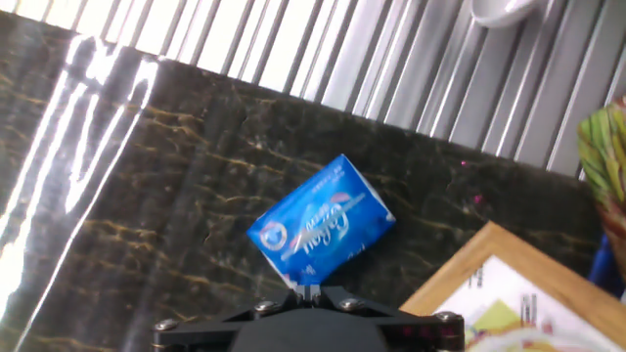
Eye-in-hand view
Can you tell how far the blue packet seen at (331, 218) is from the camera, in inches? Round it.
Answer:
19 in
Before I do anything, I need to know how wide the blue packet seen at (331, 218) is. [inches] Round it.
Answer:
4 in
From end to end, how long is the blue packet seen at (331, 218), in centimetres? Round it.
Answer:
14 cm
